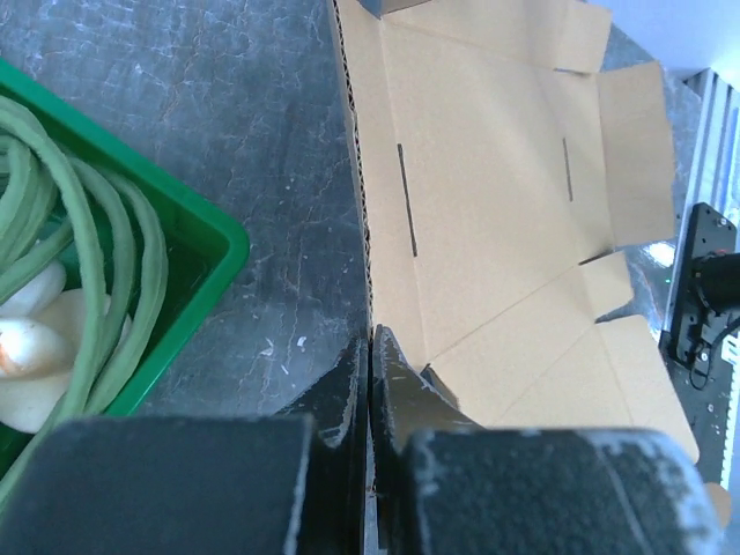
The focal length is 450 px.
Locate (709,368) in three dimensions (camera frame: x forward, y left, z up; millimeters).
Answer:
(486, -360, -97)

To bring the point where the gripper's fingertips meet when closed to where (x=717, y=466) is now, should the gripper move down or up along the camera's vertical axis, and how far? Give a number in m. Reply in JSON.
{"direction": "down", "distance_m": 0.178}

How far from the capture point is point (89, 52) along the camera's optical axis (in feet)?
1.01

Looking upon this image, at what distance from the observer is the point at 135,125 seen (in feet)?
1.03

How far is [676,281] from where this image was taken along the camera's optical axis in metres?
0.50

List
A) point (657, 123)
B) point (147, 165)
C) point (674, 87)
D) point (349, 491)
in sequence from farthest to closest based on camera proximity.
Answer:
point (674, 87)
point (657, 123)
point (147, 165)
point (349, 491)

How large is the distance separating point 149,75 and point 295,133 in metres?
0.11

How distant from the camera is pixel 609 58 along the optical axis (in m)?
0.53

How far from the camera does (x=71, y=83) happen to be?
11.86 inches

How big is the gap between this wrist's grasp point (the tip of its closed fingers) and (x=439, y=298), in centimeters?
10.4

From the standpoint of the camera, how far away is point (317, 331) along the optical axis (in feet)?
1.11

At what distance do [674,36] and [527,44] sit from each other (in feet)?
1.14

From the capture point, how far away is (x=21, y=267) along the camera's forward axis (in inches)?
8.22

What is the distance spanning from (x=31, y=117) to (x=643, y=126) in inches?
19.50

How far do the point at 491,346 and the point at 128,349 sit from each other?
207 mm

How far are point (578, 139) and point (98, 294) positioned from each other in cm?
41.7

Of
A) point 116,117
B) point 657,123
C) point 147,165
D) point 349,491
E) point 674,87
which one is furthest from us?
point 674,87

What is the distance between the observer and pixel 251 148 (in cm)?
34.2

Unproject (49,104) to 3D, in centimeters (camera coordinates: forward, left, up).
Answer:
(23.9, 17.5, 9.3)

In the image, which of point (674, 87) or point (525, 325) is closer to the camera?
point (525, 325)

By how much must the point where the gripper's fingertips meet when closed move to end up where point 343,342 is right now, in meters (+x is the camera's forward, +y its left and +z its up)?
(0.196, 0.023, -0.029)

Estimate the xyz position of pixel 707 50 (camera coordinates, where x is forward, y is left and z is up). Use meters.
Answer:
(0.584, -0.429, 0.297)

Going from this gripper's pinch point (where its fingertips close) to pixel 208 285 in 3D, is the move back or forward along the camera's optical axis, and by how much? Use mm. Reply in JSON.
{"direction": "forward", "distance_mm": 106}

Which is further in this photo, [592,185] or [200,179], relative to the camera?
[592,185]

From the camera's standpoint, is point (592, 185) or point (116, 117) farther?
point (592, 185)

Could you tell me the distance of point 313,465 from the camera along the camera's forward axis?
0.132ft

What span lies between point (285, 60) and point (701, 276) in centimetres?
48.3
